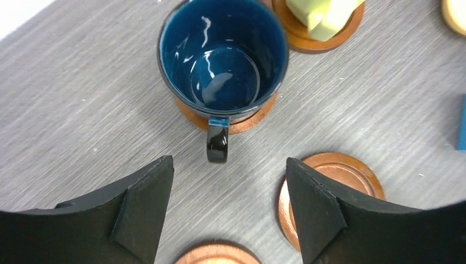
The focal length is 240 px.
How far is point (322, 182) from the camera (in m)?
0.099
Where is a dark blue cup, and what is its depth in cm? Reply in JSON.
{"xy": [223, 41], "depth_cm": 21.0}
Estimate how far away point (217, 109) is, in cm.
23.1
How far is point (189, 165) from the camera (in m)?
0.246
